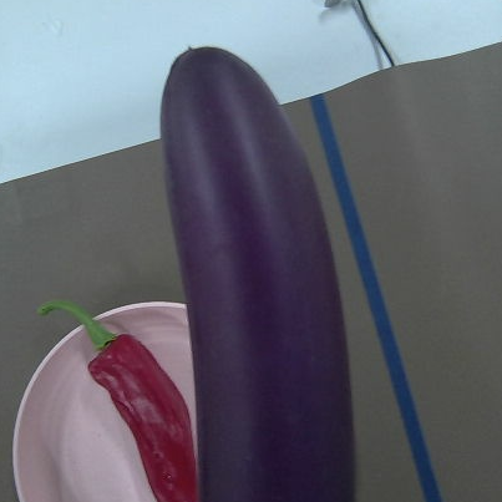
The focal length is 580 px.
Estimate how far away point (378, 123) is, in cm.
40.6
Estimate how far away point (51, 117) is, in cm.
54.5
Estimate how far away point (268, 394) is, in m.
0.117
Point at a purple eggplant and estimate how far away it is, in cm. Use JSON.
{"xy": [274, 417], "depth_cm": 11.7}
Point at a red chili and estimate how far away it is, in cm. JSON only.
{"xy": [147, 399], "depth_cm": 39.2}
